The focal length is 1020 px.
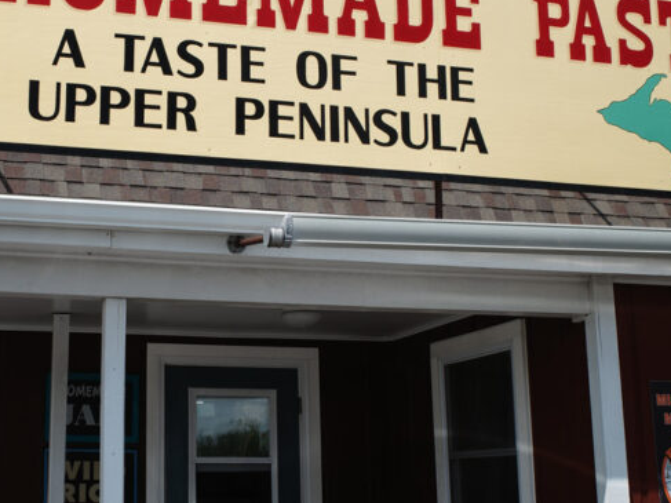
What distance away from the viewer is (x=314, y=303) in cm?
478

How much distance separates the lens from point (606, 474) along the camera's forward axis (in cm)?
523

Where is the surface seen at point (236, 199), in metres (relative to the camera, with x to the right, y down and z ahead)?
(-0.66, -0.35, 6.77)

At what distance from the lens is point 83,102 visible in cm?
431

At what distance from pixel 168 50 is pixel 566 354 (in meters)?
2.66

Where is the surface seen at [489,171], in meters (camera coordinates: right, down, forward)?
(0.71, -0.38, 4.97)

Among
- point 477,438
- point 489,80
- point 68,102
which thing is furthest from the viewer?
point 477,438

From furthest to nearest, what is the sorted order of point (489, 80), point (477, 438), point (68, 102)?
point (477, 438) > point (489, 80) > point (68, 102)

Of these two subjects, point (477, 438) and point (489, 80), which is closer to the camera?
point (489, 80)

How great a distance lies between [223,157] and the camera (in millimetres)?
4488

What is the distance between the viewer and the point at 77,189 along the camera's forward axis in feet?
20.6

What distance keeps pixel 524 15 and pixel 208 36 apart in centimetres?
161

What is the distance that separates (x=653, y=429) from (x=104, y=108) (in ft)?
10.4

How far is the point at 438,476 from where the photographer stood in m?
6.70

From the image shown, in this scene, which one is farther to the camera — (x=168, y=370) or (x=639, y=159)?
(x=168, y=370)

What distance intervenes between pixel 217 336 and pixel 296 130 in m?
2.80

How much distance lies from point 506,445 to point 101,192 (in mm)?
2893

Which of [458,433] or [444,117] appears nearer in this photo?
[444,117]

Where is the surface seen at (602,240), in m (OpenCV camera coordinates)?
(1.18, -0.05, 4.80)

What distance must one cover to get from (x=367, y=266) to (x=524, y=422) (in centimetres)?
163

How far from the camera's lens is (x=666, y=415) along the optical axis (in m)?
5.43

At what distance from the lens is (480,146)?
4.97 m

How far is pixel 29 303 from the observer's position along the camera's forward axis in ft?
18.7
